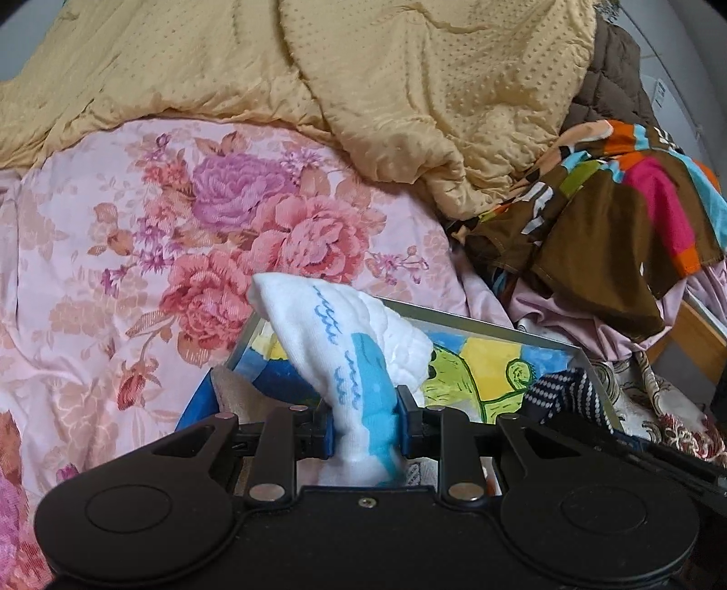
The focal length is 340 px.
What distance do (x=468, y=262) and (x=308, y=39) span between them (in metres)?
0.471

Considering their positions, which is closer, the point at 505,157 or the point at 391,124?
the point at 391,124

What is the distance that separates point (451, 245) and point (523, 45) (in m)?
0.412

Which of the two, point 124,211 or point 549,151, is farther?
point 549,151

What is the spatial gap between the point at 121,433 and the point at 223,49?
21.17 inches

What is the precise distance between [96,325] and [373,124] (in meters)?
0.395

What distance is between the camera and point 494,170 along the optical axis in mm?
462

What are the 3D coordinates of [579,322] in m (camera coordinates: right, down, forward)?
(0.262, 0.011, 0.364)

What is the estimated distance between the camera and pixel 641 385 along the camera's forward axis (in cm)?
29.9

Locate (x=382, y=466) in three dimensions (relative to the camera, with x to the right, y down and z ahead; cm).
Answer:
(0.5, 5.2, 10.6)

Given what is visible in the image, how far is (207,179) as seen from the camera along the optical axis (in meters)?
0.349

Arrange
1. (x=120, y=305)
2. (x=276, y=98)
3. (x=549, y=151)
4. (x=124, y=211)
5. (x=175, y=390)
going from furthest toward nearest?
(x=549, y=151)
(x=276, y=98)
(x=124, y=211)
(x=120, y=305)
(x=175, y=390)

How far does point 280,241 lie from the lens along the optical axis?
368mm

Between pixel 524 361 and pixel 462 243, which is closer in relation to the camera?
pixel 524 361

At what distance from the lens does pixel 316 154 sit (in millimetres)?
429

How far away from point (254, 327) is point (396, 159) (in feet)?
0.937

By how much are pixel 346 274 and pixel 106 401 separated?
290 millimetres

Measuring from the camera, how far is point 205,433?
3.30 inches

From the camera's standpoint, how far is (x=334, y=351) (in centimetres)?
11.5

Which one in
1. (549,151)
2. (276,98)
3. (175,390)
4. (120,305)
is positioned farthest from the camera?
(549,151)

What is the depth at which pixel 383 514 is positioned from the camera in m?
0.055

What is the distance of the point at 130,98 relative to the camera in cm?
31.5

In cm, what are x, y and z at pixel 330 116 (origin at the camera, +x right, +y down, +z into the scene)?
(-5.3, -27.7, 41.8)
